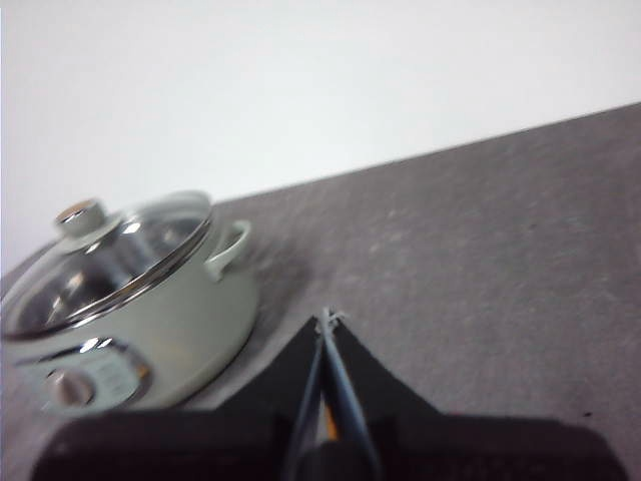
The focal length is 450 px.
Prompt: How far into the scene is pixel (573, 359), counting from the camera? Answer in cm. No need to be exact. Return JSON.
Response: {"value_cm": 35}

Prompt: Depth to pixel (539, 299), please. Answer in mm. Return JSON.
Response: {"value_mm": 407}

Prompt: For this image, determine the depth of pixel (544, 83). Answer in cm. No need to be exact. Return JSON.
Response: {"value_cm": 67}

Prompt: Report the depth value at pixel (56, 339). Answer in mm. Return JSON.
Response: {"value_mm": 359}

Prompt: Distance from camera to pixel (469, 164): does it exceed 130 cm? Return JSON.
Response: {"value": false}

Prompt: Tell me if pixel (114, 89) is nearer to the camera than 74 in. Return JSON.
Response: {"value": true}

